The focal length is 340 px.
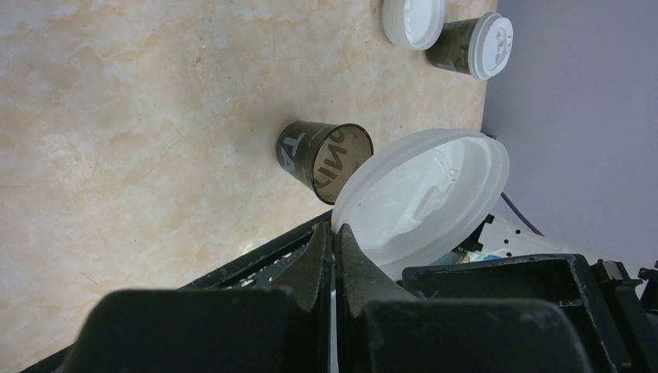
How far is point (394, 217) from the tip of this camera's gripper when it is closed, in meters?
0.041

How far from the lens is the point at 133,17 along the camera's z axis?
10.66 inches

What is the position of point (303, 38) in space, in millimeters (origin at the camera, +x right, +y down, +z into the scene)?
(-35, -168, 380)

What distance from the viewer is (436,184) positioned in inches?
6.88

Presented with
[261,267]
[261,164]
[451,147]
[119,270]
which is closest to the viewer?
[451,147]

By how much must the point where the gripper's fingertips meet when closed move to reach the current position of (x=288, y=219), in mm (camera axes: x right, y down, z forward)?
(-62, 25, 302)

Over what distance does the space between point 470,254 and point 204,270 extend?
384mm

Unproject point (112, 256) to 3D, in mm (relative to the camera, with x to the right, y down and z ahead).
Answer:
(-212, 67, 318)

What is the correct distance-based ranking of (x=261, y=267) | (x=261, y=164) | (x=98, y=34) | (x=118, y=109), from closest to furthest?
(x=98, y=34), (x=118, y=109), (x=261, y=164), (x=261, y=267)

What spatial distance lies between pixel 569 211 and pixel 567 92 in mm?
263

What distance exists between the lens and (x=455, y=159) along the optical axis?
17.0cm

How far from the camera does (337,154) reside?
0.391 metres

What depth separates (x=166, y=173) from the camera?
327 mm

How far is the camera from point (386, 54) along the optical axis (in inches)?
18.68

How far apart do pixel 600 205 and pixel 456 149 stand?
0.724 meters

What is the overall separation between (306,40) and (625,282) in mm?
355

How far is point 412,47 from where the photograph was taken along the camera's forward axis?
454 millimetres

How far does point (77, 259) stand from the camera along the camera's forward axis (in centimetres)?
29.9

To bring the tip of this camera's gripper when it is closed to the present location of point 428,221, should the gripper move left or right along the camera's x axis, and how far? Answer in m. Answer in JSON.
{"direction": "right", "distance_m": 0.052}

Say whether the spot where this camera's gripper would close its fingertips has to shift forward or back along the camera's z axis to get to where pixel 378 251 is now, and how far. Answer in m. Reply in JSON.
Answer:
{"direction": "forward", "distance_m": 0.027}

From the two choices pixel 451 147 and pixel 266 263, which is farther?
pixel 266 263

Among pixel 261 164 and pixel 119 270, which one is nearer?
pixel 119 270

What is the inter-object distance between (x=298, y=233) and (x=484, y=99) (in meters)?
0.580

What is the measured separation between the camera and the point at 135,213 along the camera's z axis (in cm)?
31.9

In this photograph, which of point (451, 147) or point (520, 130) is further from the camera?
point (520, 130)

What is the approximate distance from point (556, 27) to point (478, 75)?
0.307 m

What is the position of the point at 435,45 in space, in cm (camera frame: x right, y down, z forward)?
(15.5, -21.5, 50.9)
